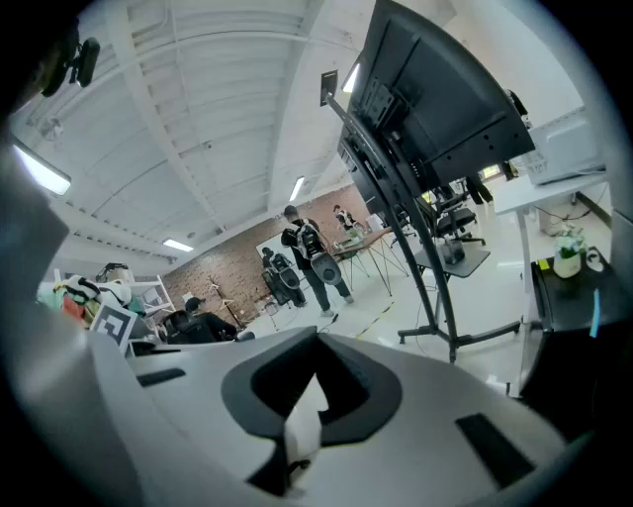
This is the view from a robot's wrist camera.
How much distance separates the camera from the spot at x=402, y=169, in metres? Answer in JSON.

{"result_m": 0.55}

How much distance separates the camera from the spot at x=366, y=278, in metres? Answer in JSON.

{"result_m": 2.62}

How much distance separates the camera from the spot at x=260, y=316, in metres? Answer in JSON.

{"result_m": 3.91}

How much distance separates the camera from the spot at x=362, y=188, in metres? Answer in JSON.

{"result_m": 1.15}

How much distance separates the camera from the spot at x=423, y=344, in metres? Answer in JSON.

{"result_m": 0.87}

